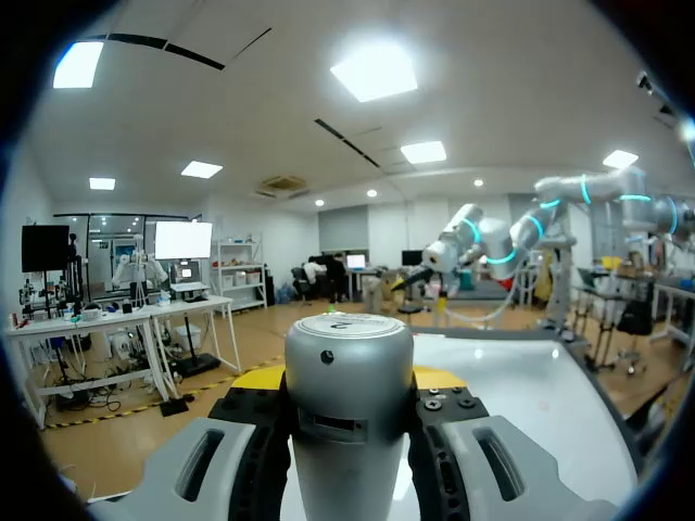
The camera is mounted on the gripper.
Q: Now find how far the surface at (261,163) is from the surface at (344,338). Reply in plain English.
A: The direct distance between the surface at (344,338) and the surface at (261,163) works out to 3.80 m.
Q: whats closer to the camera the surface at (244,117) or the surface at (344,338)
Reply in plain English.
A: Of the surface at (344,338) and the surface at (244,117), the one nearer the lens is the surface at (344,338).
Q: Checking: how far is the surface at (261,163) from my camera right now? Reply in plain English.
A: The camera is separated from the surface at (261,163) by 3.16 m.
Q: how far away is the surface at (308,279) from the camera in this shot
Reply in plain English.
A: The depth of the surface at (308,279) is 5.46 m.
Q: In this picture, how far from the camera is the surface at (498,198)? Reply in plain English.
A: The distance from the camera to the surface at (498,198) comes out to 4.19 m.
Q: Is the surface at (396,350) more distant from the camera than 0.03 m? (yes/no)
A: Yes
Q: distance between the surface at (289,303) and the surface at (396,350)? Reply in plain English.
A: The real-world distance between the surface at (289,303) and the surface at (396,350) is approximately 5.58 m.
